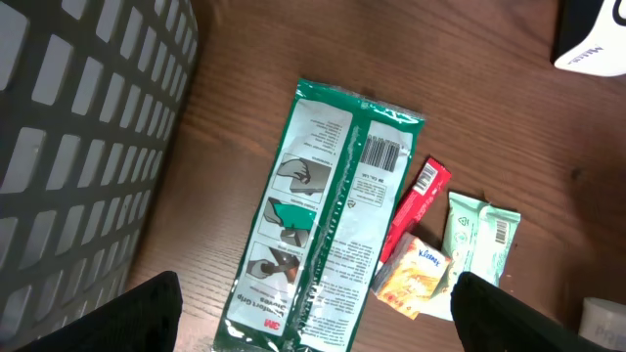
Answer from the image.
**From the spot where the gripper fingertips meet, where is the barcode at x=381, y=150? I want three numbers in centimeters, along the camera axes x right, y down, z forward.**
7.0, -6.1, 23.3

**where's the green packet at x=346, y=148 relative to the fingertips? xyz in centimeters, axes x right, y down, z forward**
3.3, -6.3, 23.1

